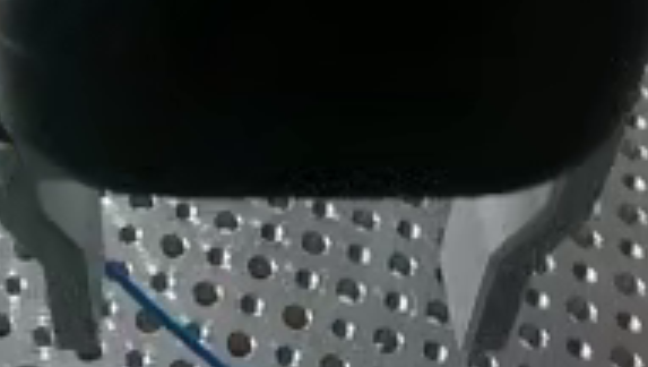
How far away from the viewer does pixel (646, 151) sit? Report lengths in centimetres.
37.5
For this image, determine the depth of pixel (435, 222). Report lengths in centimetres.
34.1
What distance separates pixel (368, 317) from the camera? Report lengths in centimetres.
31.5
Compare the depth of pixel (435, 334) and pixel (625, 158). Which is farther?
pixel (625, 158)
